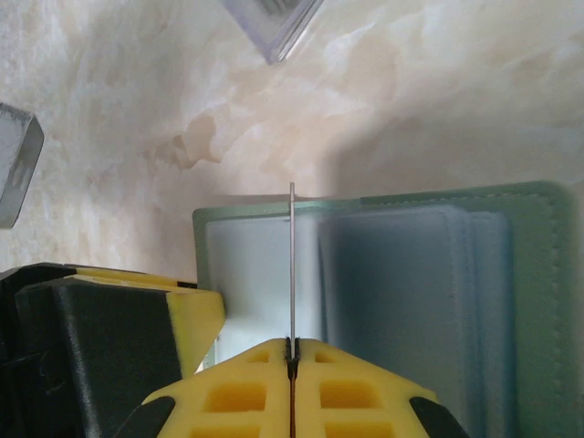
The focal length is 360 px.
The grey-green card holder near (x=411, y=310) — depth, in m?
Depth: 0.116 meters.
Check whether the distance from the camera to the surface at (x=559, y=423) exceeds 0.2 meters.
No.
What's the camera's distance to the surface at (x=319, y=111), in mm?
The surface at (x=319, y=111) sits about 140 millimeters away.
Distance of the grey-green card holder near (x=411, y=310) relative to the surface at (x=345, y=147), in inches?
Looks like 2.4 inches.
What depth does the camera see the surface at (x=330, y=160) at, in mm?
138 millimeters, roughly.
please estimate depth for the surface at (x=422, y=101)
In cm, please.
It's about 11.4 centimeters away.
